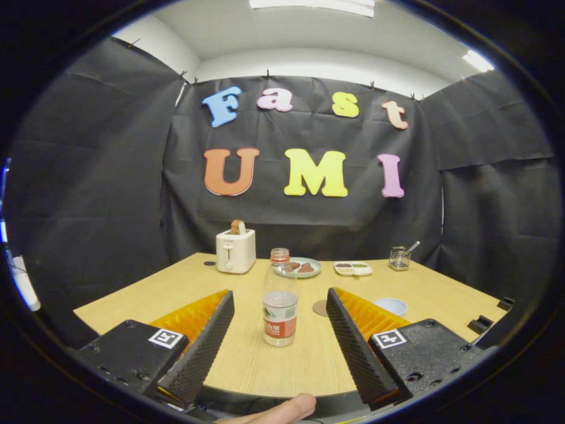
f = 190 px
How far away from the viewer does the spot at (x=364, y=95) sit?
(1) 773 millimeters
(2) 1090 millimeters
(2) 1090 millimeters
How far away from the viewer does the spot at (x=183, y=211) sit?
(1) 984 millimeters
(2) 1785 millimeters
(1) 984 millimeters
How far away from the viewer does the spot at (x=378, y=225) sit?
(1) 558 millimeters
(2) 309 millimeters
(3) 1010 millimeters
(3) 1010 millimeters
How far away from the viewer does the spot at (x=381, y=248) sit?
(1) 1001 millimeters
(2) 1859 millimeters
(1) 1001 millimeters
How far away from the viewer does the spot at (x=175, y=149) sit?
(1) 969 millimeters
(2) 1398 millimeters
(1) 969 millimeters
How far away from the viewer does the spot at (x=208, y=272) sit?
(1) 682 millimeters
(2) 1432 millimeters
(1) 682 millimeters
